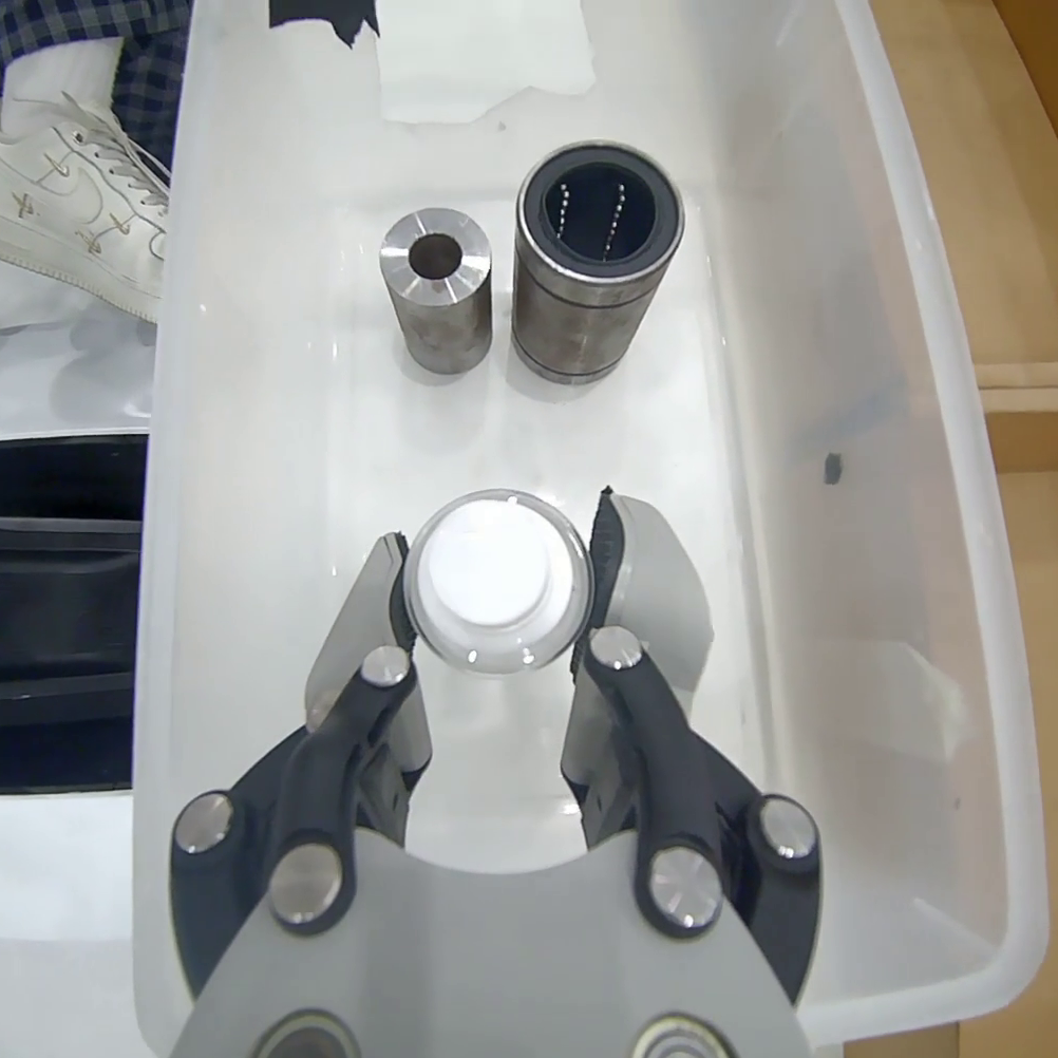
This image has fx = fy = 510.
The span of the sleeve along its longest direction is 6.0 centimeters.
Width-wise, the sleeve comes in at 3.4 centimeters.
Width-wise, the bearing comes in at 4.8 centimeters.
Relative to the camera, the bearing sits at a depth of 14.8 centimeters.
In the real scene, the sleeve at (436, 293) and the bearing at (594, 275) are separated by 5.4 centimeters, point to point.
The maximum extent of the bearing is roughly 7.9 centimeters.
